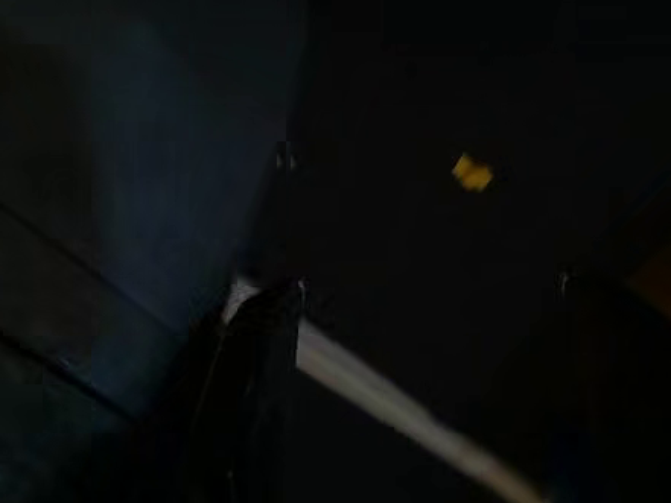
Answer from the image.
Q: Report the depth value at the surface at [400, 117]. Tell me briefly.
A: In camera coordinates, the surface at [400, 117] has a depth of 19.3 inches.
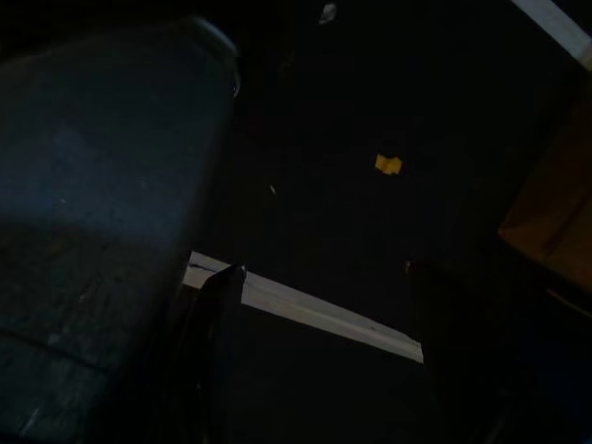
Q: Report the depth value at the surface at [406, 105]. Tell me briefly.
A: In camera coordinates, the surface at [406, 105] has a depth of 16.3 inches.
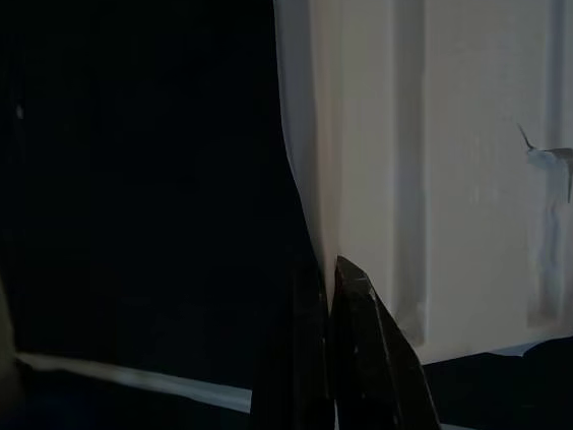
Q: Report the depth value at the surface at [468, 244]. Tell me briefly.
A: In camera coordinates, the surface at [468, 244] has a depth of 5.1 inches.
